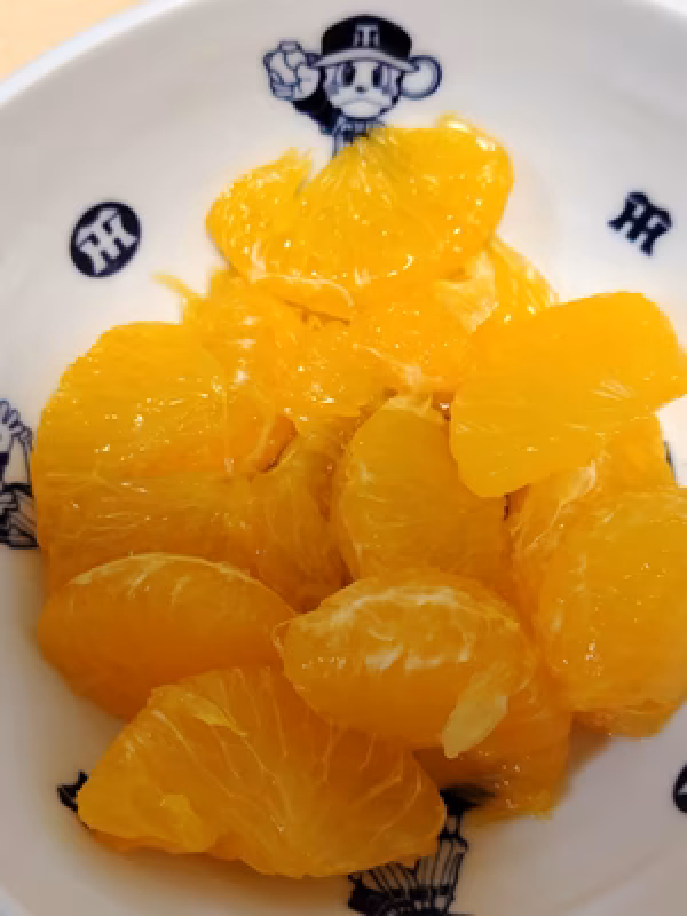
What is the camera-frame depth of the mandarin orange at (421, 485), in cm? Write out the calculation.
Edges: (413, 400), (413, 568)
True size across the view ≈ 4.2 cm
Size in the image = 568 - 400 = 168 px
Focal length ≈ 610 px
Depth = focal length * true size / size in the image = 610 * 4.2 / 168 = 15.2 cm
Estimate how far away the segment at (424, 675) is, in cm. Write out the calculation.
Edges: (283, 664), (535, 664)
True size across the view ≈ 5.9 cm
Size in the image = 535 - 283 = 252 px
Depth = focal length * true size / size in the image = 610 * 5.9 / 252 = 14.3 cm
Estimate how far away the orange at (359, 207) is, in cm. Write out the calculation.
Edges: (234, 270), (510, 157)
True size across the view ≈ 7.7 cm
Size in the image = sqrt((510 - 234)^2 + (270 - 157)^2) = 298 px
Depth = focal length * true size / size in the image = 610 * 7.7 / 298 = 15.8 cm
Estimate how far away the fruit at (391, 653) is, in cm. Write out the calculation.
Edges: (282, 664), (534, 664)
True size across the view ≈ 5.9 cm
Size in the image = 534 - 282 = 252 px
Depth = focal length * true size / size in the image = 610 * 5.9 / 252 = 14.3 cm
